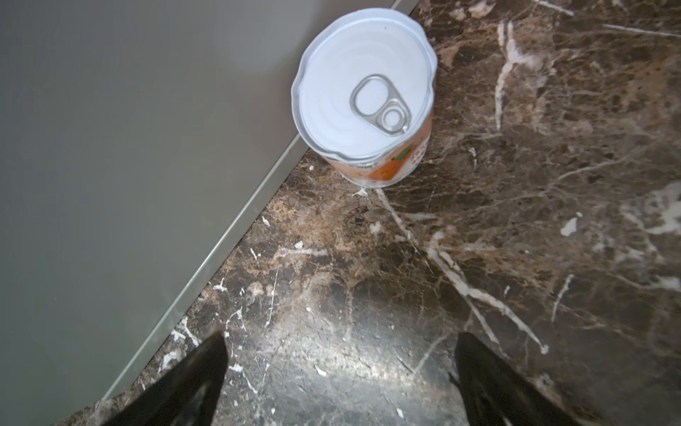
After going 39 mm forward, am I still short of the short pale-lidded can seen at (x=363, y=91)?
(a) Yes
(b) No
(a)
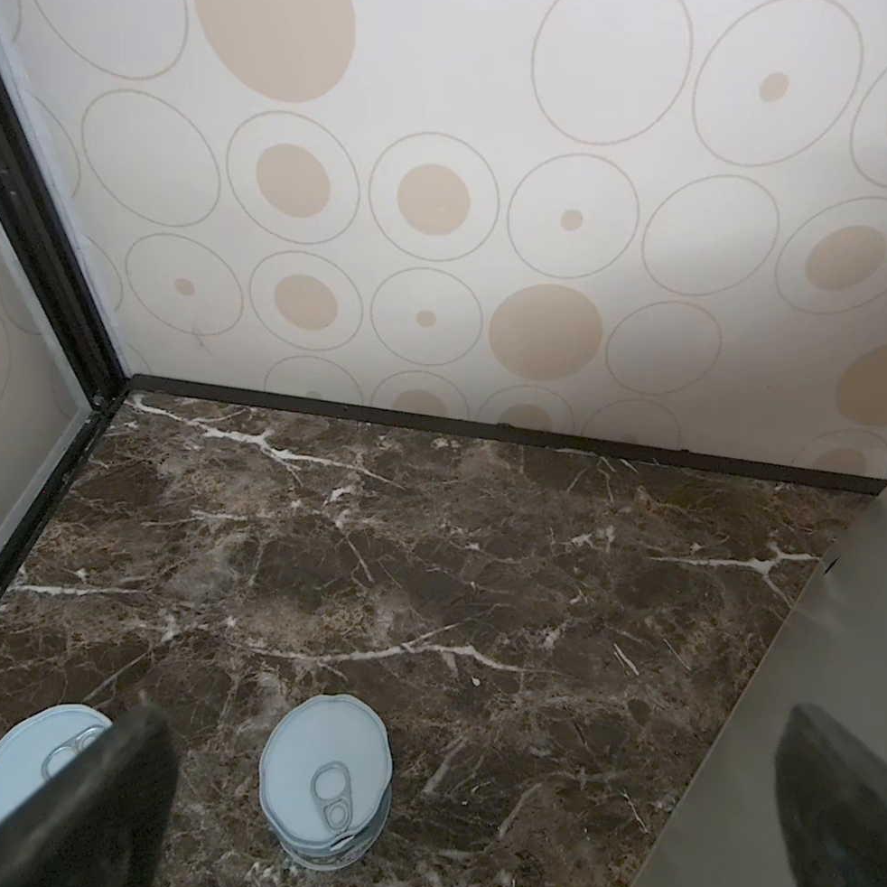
After going 90 mm forward, am I still short of the white-lid can seen at (x=326, y=767)?
(a) No
(b) Yes
(b)
